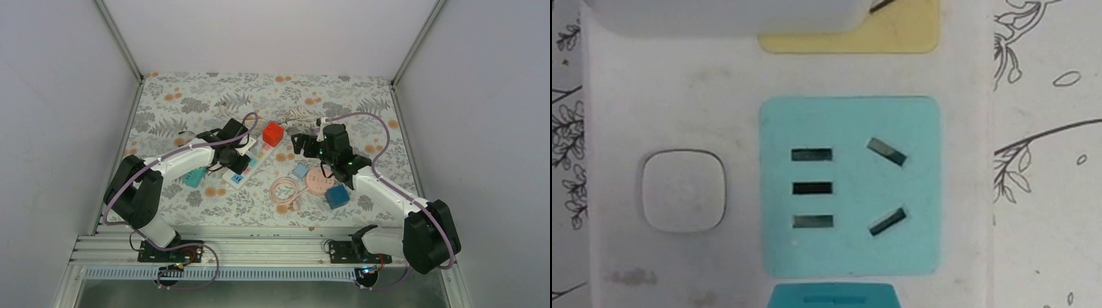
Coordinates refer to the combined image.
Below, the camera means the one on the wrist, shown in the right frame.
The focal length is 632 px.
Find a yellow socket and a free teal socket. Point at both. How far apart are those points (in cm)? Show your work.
Yellow socket: at (908, 19), depth ≈ 11.8 cm
Free teal socket: at (850, 186), depth ≈ 11.9 cm
Difference in the image plane ≈ 3.3 cm
Depth difference = 11.9 - 11.8 = 0.1 cm
Straight-line distance = √(difference in the image plane² + depth difference²) = √(3.3² + 0.1²) = 3.3 cm
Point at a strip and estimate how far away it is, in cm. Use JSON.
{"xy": [623, 273], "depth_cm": 11.7}
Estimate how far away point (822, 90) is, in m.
0.118
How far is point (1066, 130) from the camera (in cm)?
15.2
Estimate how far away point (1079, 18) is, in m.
0.151
